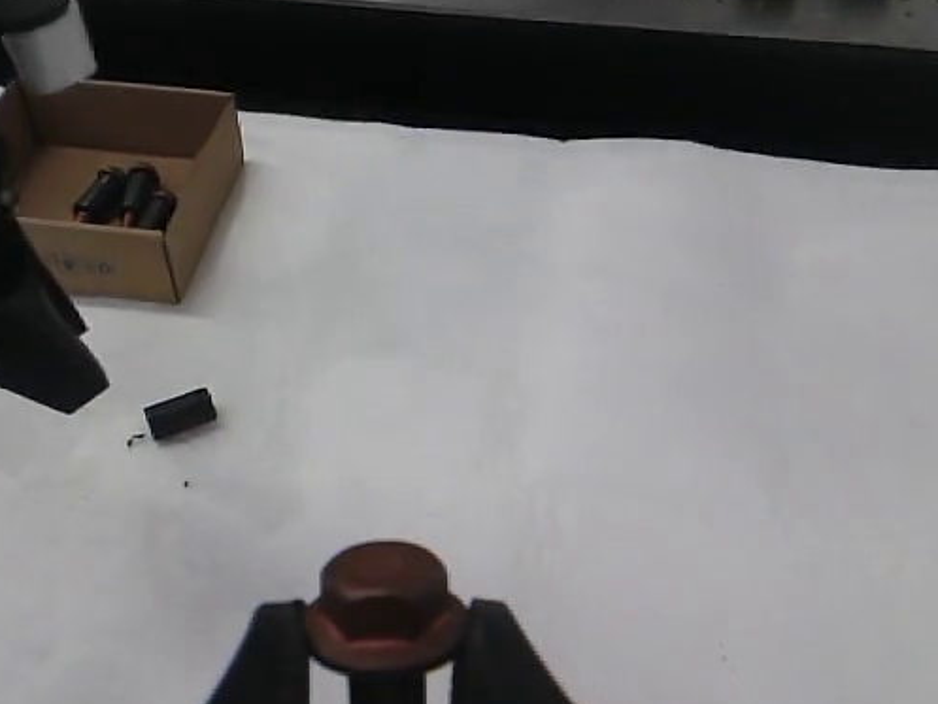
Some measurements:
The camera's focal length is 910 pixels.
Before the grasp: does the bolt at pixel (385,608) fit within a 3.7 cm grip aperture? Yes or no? Yes.
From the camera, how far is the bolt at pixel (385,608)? Somewhere near 10.4 cm.
